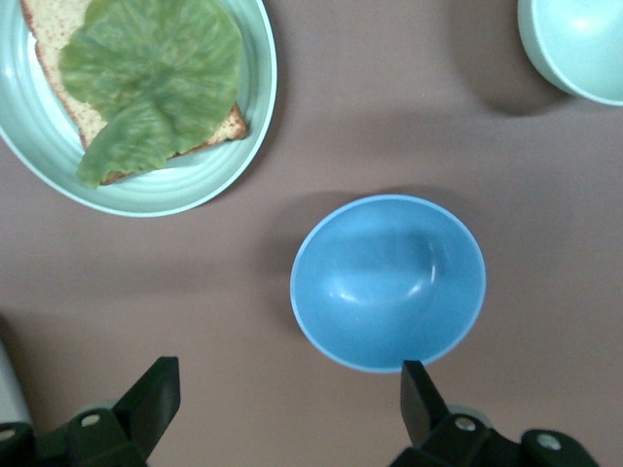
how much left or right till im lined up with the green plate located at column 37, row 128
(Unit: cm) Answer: left 18.6 cm
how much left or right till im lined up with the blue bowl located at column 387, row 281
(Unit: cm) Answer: right 7.1 cm
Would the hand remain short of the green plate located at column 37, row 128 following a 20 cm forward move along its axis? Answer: no
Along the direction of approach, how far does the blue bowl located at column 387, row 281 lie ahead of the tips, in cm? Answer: 14.9 cm
